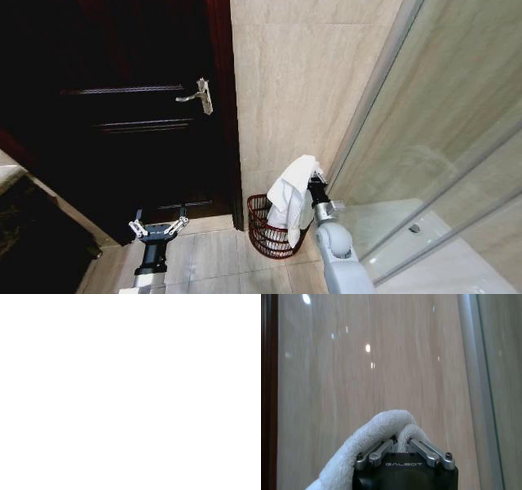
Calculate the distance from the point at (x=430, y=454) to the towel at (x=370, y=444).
60 millimeters.
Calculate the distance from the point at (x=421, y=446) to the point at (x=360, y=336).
275 millimeters.
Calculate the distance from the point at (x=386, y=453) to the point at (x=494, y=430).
271 millimeters.
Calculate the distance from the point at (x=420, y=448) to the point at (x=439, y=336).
275 millimeters.
